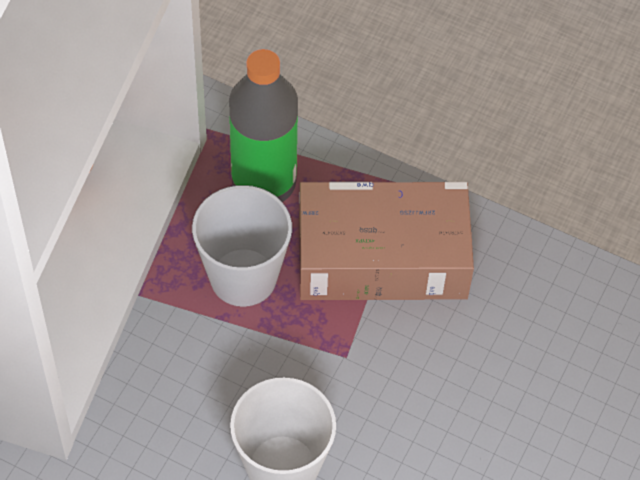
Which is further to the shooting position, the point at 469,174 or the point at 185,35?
the point at 469,174

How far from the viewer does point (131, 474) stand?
1.58 m

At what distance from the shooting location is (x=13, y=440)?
158.8cm

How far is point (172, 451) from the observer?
159.6 cm

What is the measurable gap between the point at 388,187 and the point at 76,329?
0.32m

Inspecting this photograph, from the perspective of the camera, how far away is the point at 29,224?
1.35 meters

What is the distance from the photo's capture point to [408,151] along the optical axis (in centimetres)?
273.5

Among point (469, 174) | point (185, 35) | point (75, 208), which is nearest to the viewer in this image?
point (185, 35)

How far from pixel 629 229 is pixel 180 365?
3.934 feet

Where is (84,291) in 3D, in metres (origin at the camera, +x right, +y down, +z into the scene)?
(-0.221, 0.048, 1.658)

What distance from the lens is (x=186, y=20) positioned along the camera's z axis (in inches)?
62.25

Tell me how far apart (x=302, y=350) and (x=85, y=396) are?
206 mm

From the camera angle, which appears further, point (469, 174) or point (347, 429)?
point (469, 174)

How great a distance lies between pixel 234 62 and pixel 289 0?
0.15 metres

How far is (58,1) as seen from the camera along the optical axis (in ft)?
4.80

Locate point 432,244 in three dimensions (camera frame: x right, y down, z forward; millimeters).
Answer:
(105, 4, 1643)

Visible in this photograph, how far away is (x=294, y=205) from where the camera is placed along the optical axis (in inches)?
68.22
